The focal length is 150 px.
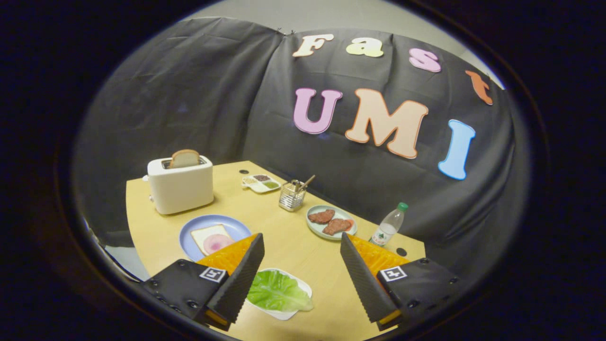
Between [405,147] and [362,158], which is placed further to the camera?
[362,158]

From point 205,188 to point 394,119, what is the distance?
0.826m

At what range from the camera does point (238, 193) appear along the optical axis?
0.632 m

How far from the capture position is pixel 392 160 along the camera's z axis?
635 mm

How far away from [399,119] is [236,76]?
106.4 cm

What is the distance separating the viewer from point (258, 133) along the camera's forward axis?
103.1 centimetres

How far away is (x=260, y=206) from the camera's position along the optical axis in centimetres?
59.1

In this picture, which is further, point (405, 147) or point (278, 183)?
point (278, 183)

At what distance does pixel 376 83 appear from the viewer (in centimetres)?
57.1

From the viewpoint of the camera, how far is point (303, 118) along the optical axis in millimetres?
833

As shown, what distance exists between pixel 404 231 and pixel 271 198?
703mm

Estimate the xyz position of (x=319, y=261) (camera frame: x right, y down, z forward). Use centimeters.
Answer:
(3.6, 28.5, 39.3)

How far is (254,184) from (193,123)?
25.12 inches

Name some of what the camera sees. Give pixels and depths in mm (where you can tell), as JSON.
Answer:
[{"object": "lettuce leaf", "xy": [277, 292]}, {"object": "water bottle", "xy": [388, 226]}, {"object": "white toaster", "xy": [181, 188], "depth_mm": 350}, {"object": "blue plate", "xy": [185, 234], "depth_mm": 297}]

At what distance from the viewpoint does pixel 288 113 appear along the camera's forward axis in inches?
34.39

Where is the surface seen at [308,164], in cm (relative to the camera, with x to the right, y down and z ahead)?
(0.8, -7.8, 88.1)

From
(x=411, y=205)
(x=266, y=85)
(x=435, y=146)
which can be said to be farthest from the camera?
(x=266, y=85)

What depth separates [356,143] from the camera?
708 millimetres
